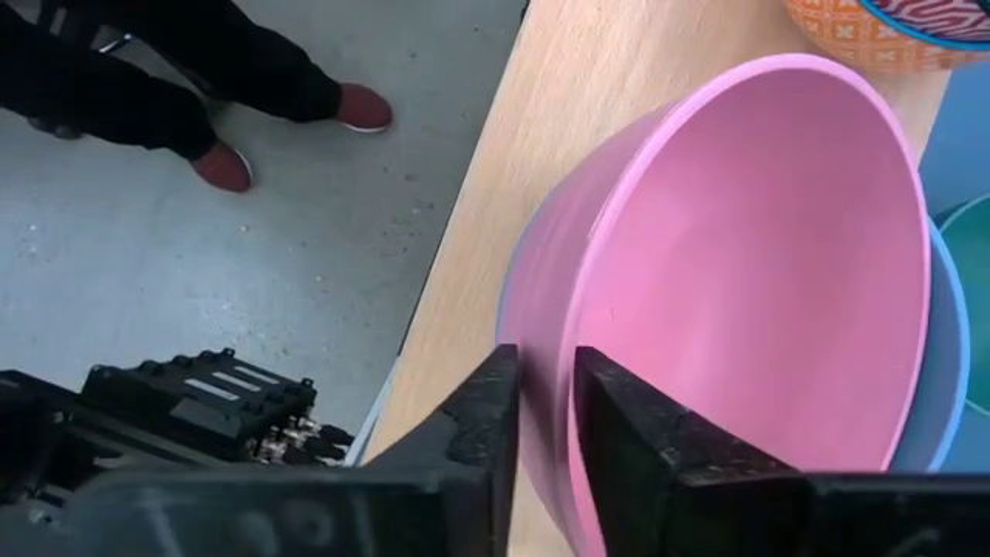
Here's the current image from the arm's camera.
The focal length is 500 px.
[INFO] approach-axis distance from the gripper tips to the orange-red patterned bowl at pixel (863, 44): 0.118 metres
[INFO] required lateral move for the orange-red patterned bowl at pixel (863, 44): right
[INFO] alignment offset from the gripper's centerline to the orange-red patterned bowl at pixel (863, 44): 0.131 metres to the right and 0.075 metres up
